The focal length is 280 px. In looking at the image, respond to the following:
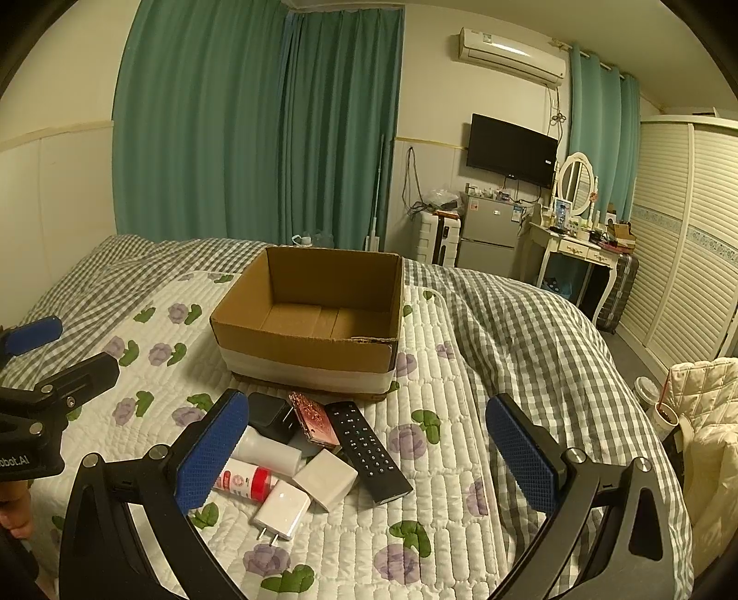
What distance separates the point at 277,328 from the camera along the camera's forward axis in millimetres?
437

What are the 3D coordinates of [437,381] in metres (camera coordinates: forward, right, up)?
(0.353, 0.088, -0.093)

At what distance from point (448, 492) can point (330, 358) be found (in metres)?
0.185

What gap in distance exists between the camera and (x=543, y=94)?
4.781 ft

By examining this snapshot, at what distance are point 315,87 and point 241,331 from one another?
7.713 ft

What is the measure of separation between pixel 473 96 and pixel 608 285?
1785mm

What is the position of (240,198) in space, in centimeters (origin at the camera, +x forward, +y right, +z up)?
(160.8, -82.7, 71.7)

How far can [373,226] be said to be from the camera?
2242 millimetres

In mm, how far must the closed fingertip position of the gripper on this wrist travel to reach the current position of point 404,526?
185

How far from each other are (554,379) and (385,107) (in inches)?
87.68

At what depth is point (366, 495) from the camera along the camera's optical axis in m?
0.241

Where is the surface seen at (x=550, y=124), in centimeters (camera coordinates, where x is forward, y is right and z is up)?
(155.9, 145.5, 147.9)

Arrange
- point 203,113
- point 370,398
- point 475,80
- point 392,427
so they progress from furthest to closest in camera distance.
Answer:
point 475,80
point 203,113
point 370,398
point 392,427

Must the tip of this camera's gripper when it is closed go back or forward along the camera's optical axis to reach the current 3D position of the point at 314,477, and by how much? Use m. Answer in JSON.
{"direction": "forward", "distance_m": 0.113}

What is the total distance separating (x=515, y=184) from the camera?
1837 millimetres

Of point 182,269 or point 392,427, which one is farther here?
point 182,269

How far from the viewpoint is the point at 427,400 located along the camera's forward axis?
0.332m

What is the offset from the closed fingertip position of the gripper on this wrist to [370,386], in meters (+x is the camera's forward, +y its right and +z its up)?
(0.193, 0.001, -0.052)

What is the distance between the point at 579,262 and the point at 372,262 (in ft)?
7.577

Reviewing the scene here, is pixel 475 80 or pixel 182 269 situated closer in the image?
pixel 182 269

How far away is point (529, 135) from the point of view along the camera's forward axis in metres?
1.598

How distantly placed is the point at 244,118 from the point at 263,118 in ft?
0.928

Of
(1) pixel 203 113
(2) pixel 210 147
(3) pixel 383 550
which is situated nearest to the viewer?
(3) pixel 383 550

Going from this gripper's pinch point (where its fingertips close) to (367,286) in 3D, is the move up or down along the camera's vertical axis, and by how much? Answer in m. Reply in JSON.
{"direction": "up", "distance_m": 0.074}

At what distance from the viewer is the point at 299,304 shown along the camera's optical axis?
0.486 meters

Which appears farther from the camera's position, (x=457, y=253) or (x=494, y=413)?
(x=457, y=253)

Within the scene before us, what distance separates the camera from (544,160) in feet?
5.451
